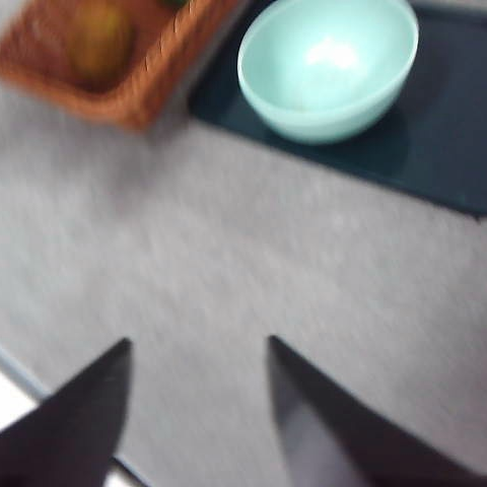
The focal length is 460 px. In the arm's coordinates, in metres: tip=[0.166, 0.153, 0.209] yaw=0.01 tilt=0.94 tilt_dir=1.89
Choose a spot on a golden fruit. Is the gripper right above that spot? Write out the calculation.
Golden fruit: pixel (99, 38)
Spot straight below the gripper: (314, 434)
Offset right in the picture ≈ -0.140 m
Offset up in the picture ≈ 0.325 m
Picture right, in the arm's axes = (cos(yaw), sin(yaw)) = (cos(0.01), sin(0.01)) = (1.000, 0.010)
Picture up, in the arm's axes = (-sin(yaw), cos(yaw)) = (-0.010, 1.000)
Move = offset right × picture right + offset up × picture up = -0.140 × (1.000, 0.010) + 0.325 × (-0.010, 1.000) = (-0.143, 0.324) m
Target = tip + move = (0.166, 0.153) + (-0.143, 0.324) = (0.023, 0.477) m
Length of the move = √((-0.143)² + 0.324²) = 0.354 m
Lined up (within 0.02 m)? 0.354 ≥ 0.02, so no
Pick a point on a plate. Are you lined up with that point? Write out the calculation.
Plate: pixel (458, 131)
Spot straight below the gripper: (314, 434)
Offset right in the picture ≈ 0.122 m
Offset up in the picture ≈ 0.191 m
Picture right, in the arm's axes = (cos(yaw), sin(yaw)) = (cos(0.01), sin(0.01)) = (1.000, 0.010)
Picture up, in the arm's axes = (-sin(yaw), cos(yaw)) = (-0.010, 1.000)
Move = offset right × picture right + offset up × picture up = 0.122 × (1.000, 0.010) + 0.191 × (-0.010, 1.000) = (0.120, 0.192) m
Target = tip + move = (0.166, 0.153) + (0.120, 0.192) = (0.286, 0.345) m
Length of the move = √(0.120² + 0.192²) = 0.226 m
Lined up (within 0.02 m)? 0.226 ≥ 0.02, so no
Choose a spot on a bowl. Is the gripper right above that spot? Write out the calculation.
Bowl: pixel (327, 64)
Spot straight below the gripper: (314, 434)
Offset right in the picture ≈ 0.045 m
Offset up in the picture ≈ 0.273 m
Picture right, in the arm's axes = (cos(yaw), sin(yaw)) = (cos(0.01), sin(0.01)) = (1.000, 0.010)
Picture up, in the arm's axes = (-sin(yaw), cos(yaw)) = (-0.010, 1.000)
Move = offset right × picture right + offset up × picture up = 0.045 × (1.000, 0.010) + 0.273 × (-0.010, 1.000) = (0.042, 0.273) m
Target = tip + move = (0.166, 0.153) + (0.042, 0.273) = (0.208, 0.426) m
Length of the move = √(0.042² + 0.273²) = 0.276 m
Lined up (within 0.02 m)? 0.276 ≥ 0.02, so no
